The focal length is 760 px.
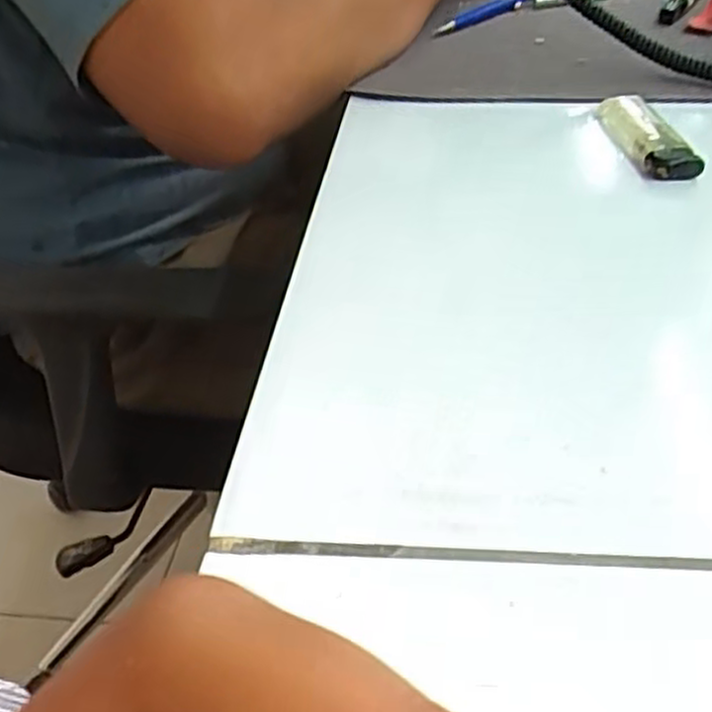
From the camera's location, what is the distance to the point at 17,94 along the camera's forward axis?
1.888ft

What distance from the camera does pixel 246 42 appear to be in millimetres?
389

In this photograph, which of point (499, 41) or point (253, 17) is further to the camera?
point (499, 41)

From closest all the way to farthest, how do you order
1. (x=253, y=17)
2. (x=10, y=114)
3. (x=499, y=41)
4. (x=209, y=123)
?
1. (x=253, y=17)
2. (x=209, y=123)
3. (x=499, y=41)
4. (x=10, y=114)

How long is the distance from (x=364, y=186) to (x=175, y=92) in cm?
17.1

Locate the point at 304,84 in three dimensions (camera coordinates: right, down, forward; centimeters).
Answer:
(-2.7, -14.0, 39.8)

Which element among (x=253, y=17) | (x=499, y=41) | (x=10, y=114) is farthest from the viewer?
(x=10, y=114)

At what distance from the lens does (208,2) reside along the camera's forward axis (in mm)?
384

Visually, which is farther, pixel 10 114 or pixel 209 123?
pixel 10 114

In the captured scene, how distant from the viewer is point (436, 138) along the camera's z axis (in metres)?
0.50

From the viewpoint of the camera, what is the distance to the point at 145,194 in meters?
0.66

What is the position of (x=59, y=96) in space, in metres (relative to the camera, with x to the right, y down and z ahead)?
(-0.216, -0.190, 0.570)

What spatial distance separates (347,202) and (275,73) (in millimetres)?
178

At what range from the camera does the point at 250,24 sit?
1.257 ft

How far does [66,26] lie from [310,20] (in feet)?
0.47

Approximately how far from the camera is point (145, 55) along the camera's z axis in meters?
0.41

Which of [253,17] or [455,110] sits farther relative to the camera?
[455,110]

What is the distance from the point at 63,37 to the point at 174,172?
20.2 centimetres

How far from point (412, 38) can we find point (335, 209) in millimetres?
138

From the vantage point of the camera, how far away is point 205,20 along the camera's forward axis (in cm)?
38.8

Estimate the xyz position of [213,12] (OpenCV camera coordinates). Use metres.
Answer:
(-0.071, -0.171, 0.386)

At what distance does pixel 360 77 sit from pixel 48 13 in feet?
0.57

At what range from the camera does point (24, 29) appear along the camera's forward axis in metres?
0.52
